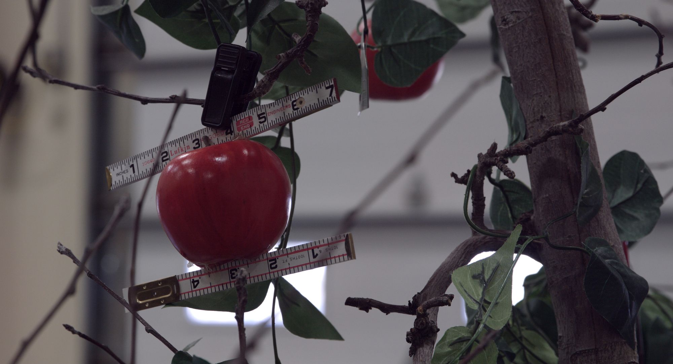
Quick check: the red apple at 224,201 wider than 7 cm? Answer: yep
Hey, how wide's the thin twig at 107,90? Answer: 0.4 cm, roughly.
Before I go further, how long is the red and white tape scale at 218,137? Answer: 18.1 cm or so.
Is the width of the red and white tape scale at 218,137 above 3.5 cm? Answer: nope
